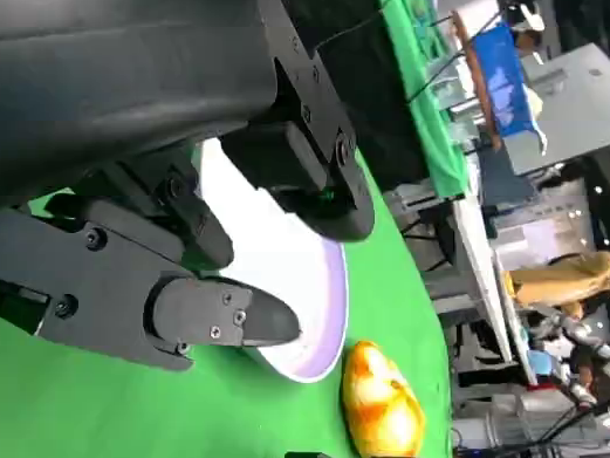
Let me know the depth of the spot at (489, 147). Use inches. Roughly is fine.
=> 45 in
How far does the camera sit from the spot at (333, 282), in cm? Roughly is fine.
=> 39 cm
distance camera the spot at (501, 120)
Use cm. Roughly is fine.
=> 107 cm
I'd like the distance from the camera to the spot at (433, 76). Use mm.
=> 929 mm
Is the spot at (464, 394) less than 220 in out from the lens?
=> yes
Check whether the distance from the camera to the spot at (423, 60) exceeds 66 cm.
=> yes
